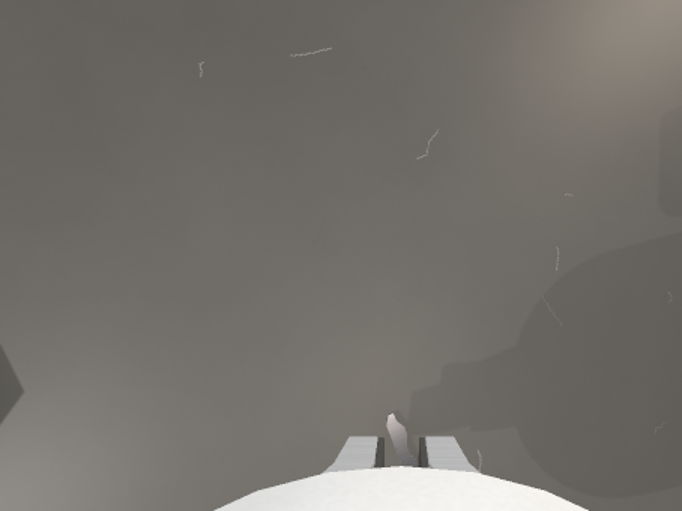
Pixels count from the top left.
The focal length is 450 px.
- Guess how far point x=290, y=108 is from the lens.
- The depth of point x=290, y=108 is 19.0 centimeters.
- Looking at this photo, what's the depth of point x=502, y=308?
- From where the picture was taken, point x=502, y=308 is about 17.2 centimeters away.
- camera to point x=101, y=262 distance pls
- The depth of point x=101, y=262 is 17.9 centimeters.
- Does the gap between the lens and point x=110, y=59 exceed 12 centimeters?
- yes
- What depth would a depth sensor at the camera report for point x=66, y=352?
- Along the camera's viewing axis, point x=66, y=352 is 17.2 centimeters out.
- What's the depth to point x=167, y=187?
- The picture puts point x=167, y=187 at a depth of 18.4 centimeters.
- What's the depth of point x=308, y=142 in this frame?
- Point x=308, y=142 sits 18.7 centimeters from the camera.
